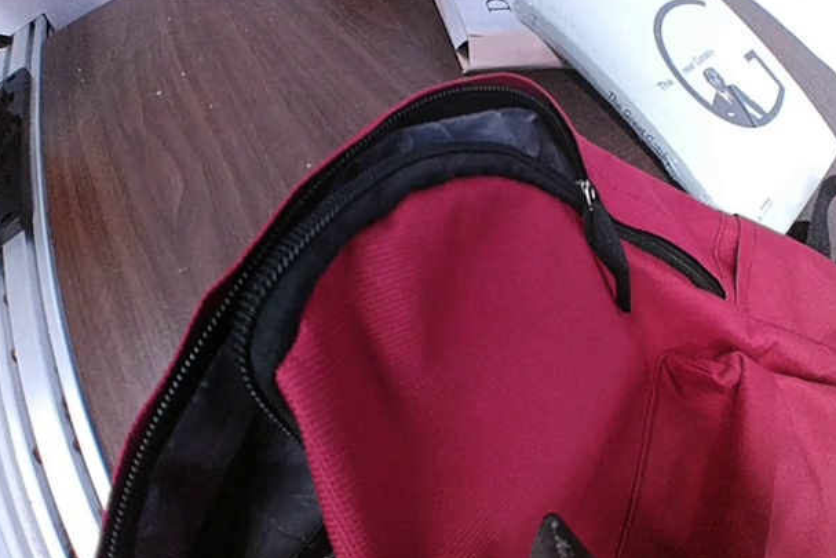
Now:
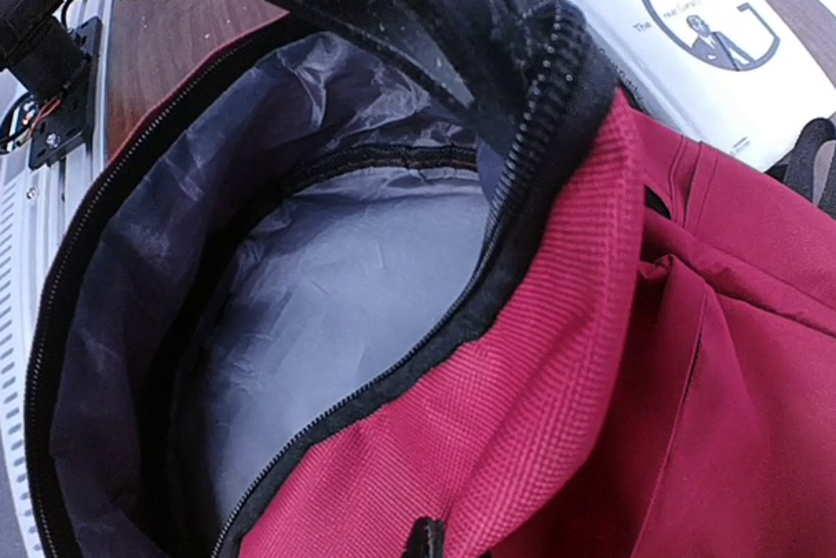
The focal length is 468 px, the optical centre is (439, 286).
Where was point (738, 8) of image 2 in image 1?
[746, 57]
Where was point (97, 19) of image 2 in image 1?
[25, 72]
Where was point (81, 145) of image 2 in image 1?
[20, 233]
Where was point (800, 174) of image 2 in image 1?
[821, 232]
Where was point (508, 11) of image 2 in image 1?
moved
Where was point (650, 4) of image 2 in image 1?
[669, 58]
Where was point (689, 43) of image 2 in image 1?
[710, 100]
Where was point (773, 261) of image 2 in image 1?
[809, 325]
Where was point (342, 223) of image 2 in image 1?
hidden
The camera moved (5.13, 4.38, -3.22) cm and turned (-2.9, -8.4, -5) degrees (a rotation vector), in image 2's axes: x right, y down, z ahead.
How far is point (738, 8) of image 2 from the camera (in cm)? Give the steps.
In image 1: (746, 57)
Lens distortion: too large to triangulate
Depth: about 23.9 cm
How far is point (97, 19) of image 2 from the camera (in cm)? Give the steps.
In image 1: (25, 72)
Lens distortion: too large to triangulate
Depth: about 34.2 cm
